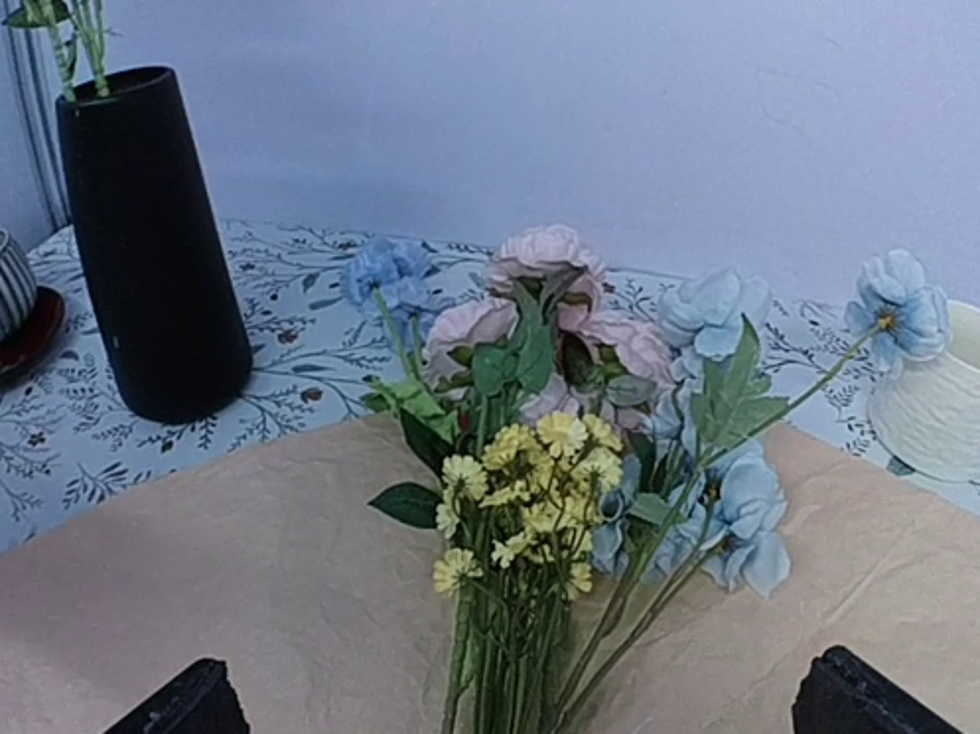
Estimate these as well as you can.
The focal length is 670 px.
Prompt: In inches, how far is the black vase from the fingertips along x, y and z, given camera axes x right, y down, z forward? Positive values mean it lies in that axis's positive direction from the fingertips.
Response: (-7.9, -4.3, 9.4)

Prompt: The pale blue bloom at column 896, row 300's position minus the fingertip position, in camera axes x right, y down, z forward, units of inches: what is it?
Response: (7.8, -3.2, 8.4)

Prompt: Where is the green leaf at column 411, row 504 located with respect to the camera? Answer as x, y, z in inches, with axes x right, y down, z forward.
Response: (-1.9, 2.7, 12.2)

